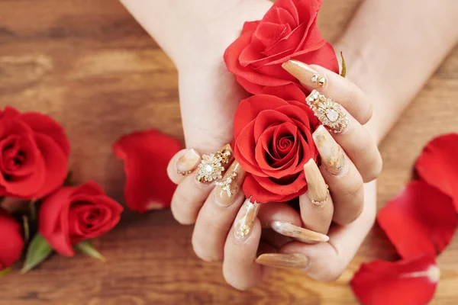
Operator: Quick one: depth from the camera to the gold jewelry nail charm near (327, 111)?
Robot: In this image, the depth of the gold jewelry nail charm near (327, 111) is roughly 0.301 meters.
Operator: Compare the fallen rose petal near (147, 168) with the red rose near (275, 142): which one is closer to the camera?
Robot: Looking at the fallen rose petal near (147, 168) and the red rose near (275, 142), the camera sits closer to the red rose.
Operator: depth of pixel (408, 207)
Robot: Relative to the camera, pixel (408, 207) sits at a depth of 0.407 meters.
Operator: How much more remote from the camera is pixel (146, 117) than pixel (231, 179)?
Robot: Along the optical axis, pixel (146, 117) is offset behind pixel (231, 179) by 0.101 meters.
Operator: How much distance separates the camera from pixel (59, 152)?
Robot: Pixel (59, 152) lies at roughly 0.374 meters from the camera.
